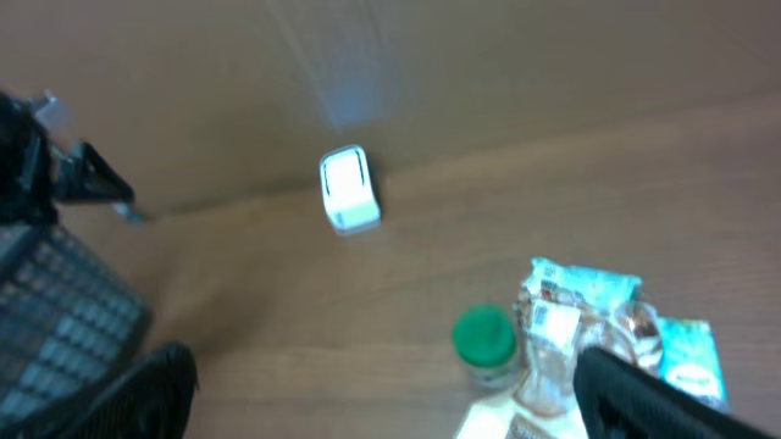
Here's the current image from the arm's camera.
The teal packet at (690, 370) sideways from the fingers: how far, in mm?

right: 285

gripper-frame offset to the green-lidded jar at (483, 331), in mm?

right: 99 / down: 207 / forward: 254

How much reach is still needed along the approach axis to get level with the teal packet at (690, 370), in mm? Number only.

207

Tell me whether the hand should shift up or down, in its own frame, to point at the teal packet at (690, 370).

down

